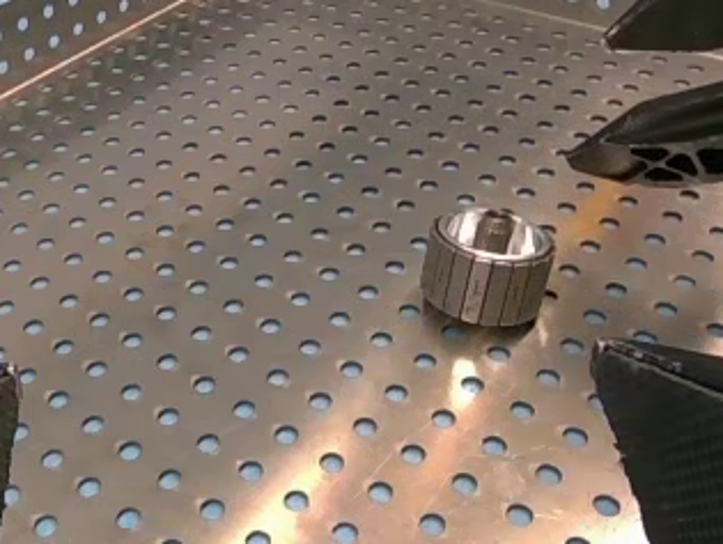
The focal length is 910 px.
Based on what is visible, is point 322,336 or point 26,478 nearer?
point 26,478

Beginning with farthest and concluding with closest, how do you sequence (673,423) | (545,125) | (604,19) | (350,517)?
(604,19) > (545,125) > (350,517) > (673,423)

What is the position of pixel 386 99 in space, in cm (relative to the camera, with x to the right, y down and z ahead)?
(0.9, -7.2, 38.5)

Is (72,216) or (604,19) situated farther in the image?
(604,19)

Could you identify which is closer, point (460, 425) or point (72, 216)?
point (460, 425)

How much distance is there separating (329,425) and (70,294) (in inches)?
4.05

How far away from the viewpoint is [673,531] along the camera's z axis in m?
0.094

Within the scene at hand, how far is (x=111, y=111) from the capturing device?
1.251ft

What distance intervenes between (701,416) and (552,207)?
24.1 cm

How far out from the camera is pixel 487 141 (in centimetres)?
35.7

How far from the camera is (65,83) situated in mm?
401

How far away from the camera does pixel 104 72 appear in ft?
1.342

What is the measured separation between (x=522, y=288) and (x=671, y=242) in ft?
0.231

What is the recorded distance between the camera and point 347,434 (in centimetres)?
24.6

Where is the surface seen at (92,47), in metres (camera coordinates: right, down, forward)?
(-0.132, -0.110, 0.427)

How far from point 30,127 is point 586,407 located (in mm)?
254

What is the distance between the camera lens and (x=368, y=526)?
0.225m

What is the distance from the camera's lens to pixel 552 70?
398 mm

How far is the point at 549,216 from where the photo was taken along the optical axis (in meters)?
0.320

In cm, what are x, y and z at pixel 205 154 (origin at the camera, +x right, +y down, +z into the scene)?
(-6.2, -4.6, 35.2)

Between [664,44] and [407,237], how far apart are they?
0.105m

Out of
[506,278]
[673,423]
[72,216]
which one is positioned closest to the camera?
[673,423]

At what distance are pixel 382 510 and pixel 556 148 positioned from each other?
17.6cm
